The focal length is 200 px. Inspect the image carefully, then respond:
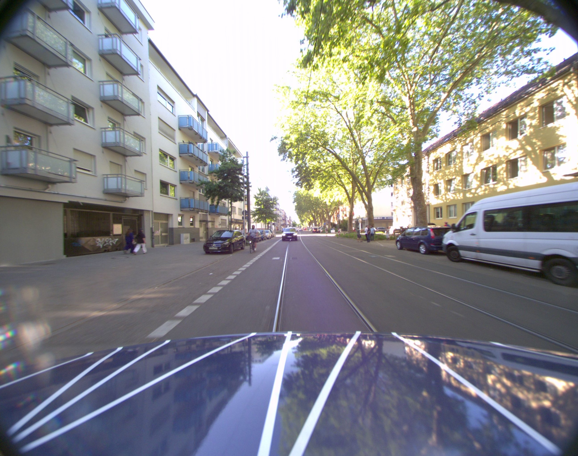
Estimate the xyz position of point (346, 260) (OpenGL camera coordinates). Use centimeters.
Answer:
(298, -157, -1066)

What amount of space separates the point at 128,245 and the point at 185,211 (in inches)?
368

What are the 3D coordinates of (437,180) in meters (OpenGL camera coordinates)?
(21.23, 7.22, -29.18)

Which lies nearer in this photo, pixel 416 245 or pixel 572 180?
pixel 416 245

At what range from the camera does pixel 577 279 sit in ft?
15.8

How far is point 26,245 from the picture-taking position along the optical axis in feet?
29.4

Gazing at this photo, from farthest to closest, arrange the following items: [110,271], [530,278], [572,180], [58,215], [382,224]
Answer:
1. [382,224]
2. [572,180]
3. [58,215]
4. [110,271]
5. [530,278]

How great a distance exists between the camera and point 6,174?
26.3ft

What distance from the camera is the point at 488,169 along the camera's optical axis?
71.0ft

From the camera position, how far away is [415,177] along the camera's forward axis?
51.1 feet

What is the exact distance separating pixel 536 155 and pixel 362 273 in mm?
21751

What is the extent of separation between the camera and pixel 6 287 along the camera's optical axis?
239 inches

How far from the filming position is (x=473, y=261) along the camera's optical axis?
779 centimetres

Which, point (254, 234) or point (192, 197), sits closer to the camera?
point (254, 234)

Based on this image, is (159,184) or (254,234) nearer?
(254,234)

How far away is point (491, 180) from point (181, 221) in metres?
32.6

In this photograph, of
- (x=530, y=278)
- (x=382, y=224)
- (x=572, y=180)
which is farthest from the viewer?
(x=382, y=224)

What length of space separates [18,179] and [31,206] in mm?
1269

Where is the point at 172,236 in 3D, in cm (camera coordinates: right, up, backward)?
(-1119, -57, -1925)

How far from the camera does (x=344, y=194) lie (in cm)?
4745

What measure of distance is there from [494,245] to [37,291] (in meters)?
14.0

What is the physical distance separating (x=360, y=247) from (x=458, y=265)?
366 inches

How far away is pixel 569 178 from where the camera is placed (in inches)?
543
